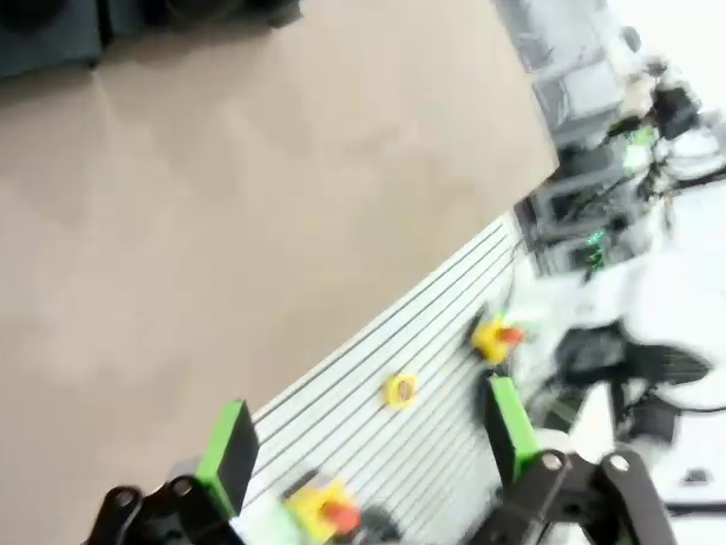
- Could you figure out which of pixel x=619, y=530 and pixel x=502, y=263 is farther away? Tell me briefly.
- Probably pixel x=502, y=263.
- Let me know the depth of pixel x=635, y=234. [cm] Tell me briefly.
- Depth: 226.4 cm.
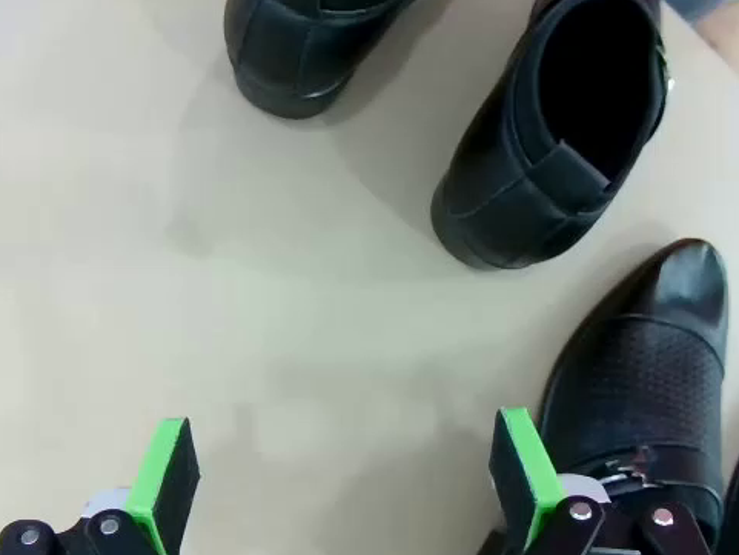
- Could you figure out which of pixel x=630, y=409 and pixel x=452, y=286 is farther away? Tell me briefly.
- Probably pixel x=452, y=286.
- Let me know the depth of pixel x=168, y=34. [cm] Tell me briefly.
- Depth: 26.6 cm.
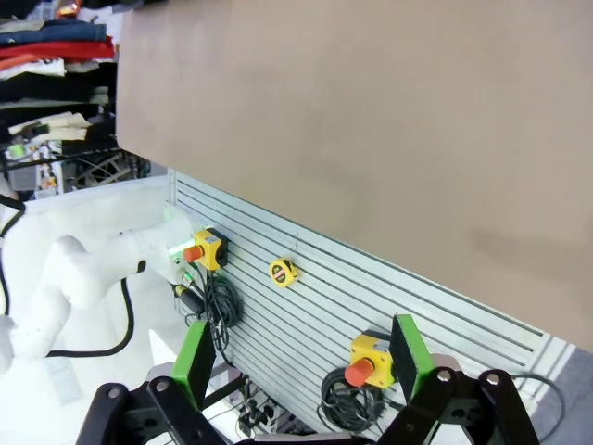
- Could you figure out which of pixel x=442, y=32 and pixel x=69, y=198 is farther away? Tell me briefly.
- Probably pixel x=69, y=198.
- Let me know the depth of pixel x=313, y=323. [cm] Tell me briefly.
- Depth: 69.0 cm.
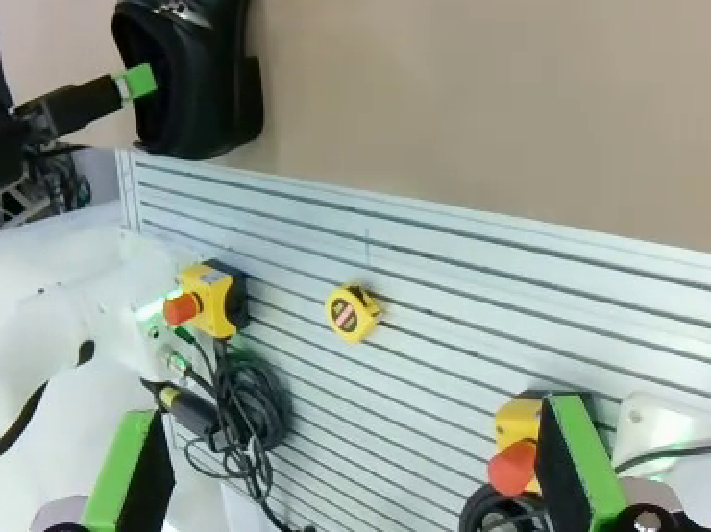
- Could you figure out which of pixel x=387, y=427 and pixel x=633, y=72 is farther away? Tell me briefly.
- Probably pixel x=387, y=427.
- Let me know the depth of pixel x=227, y=471. [cm] Tell me briefly.
- Depth: 107.8 cm.
